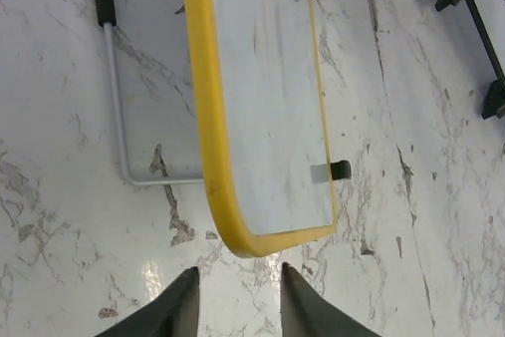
Please estimate how far the black grip located at (106, 6) lies ahead of the gripper tips along its pointing axis. Tell me briefly. -> I'd say 6.4in.
